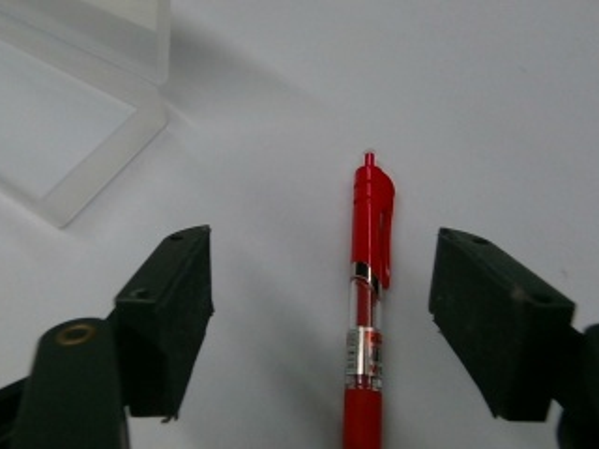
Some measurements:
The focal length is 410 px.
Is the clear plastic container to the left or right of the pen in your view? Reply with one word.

Left

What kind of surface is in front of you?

It is a plain, smooth white surface.

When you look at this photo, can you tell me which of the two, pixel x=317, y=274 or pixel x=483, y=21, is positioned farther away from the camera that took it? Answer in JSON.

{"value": "pixel x=483, y=21"}

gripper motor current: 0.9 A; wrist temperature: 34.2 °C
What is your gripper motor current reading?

0.9 A

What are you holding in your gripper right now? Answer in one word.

Nothing

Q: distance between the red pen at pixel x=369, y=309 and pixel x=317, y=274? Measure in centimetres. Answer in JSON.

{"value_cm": 2.4}

